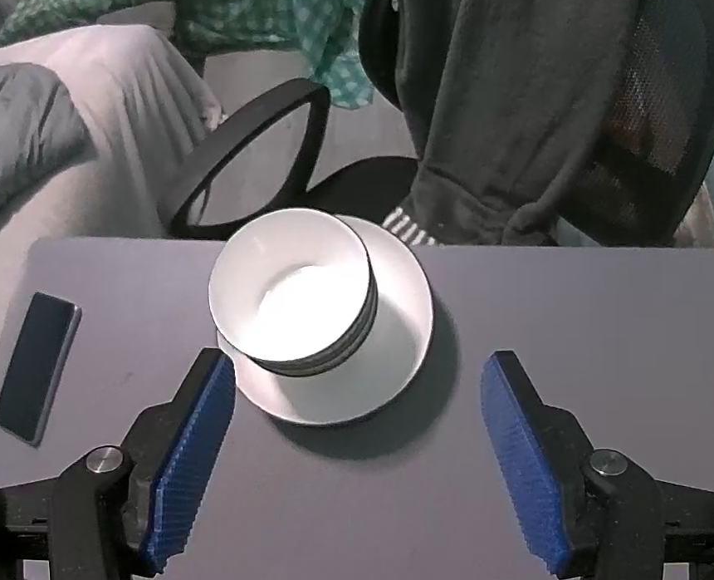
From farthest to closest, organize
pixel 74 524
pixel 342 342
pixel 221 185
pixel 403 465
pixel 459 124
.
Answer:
1. pixel 221 185
2. pixel 459 124
3. pixel 403 465
4. pixel 342 342
5. pixel 74 524

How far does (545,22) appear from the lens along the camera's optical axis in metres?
0.427

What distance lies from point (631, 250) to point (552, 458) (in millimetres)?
406

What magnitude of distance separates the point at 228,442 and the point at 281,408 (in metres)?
0.082

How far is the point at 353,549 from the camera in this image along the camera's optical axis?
36.8cm

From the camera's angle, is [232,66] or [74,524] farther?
[232,66]

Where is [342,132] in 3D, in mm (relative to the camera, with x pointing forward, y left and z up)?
(1363, 41, 433)

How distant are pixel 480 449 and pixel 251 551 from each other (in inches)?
8.01

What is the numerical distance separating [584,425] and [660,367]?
8.6 centimetres

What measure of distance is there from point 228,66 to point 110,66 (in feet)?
1.957

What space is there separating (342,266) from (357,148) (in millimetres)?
1072

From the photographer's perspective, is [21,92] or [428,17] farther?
[21,92]

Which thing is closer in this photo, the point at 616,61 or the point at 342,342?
the point at 342,342

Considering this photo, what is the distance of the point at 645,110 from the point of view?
0.425 meters

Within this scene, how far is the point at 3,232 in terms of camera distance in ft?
2.735

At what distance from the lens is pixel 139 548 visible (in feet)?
0.221

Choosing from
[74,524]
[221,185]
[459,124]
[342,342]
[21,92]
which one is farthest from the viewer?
[221,185]

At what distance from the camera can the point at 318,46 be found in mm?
1371

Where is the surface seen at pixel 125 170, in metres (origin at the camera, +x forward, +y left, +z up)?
(1.016, 0.509, 0.251)

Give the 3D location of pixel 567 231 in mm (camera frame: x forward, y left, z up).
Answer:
(678, -299, 79)

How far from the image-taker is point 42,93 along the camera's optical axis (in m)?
0.866

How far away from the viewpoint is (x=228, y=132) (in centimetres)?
61.5

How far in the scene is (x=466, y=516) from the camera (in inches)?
14.40
